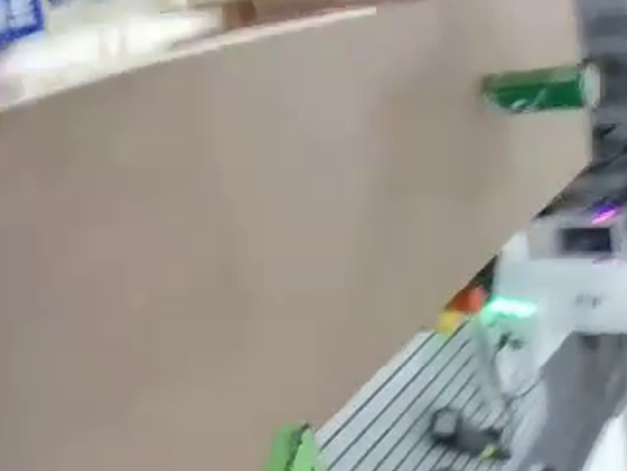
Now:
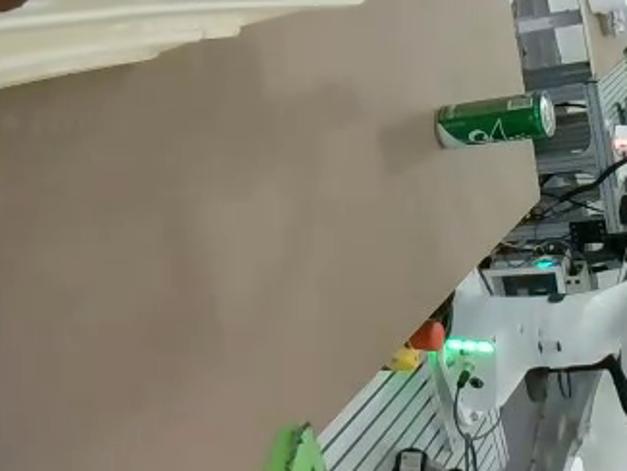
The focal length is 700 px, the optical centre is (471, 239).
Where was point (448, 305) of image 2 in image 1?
[489, 270]
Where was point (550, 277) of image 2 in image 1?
[605, 231]
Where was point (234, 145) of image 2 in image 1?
[266, 131]
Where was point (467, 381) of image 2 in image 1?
[507, 342]
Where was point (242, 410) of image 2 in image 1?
[270, 382]
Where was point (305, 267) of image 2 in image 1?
[338, 244]
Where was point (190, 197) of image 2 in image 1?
[221, 184]
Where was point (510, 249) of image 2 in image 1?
[571, 198]
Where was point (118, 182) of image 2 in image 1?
[149, 175]
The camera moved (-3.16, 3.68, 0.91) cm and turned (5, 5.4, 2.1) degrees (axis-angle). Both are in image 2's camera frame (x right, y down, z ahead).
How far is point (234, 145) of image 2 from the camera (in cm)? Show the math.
Match in image 1: (266, 131)
Lens distortion: too large to triangulate
Estimated depth ~ 48.9 cm
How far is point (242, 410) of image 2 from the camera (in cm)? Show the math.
Match in image 1: (270, 382)
Lens distortion: too large to triangulate
Estimated depth ~ 47.9 cm
